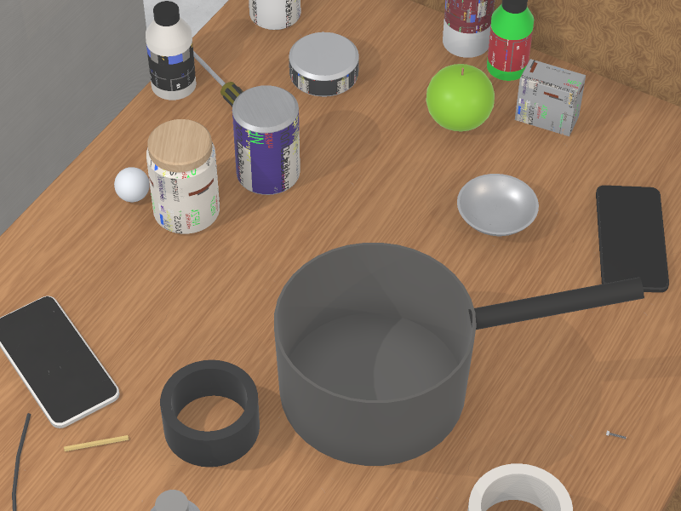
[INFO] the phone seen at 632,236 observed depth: 1.79 meters
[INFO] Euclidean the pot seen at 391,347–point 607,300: 0.25 meters
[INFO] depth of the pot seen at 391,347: 1.69 meters
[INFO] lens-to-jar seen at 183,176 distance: 1.72 meters
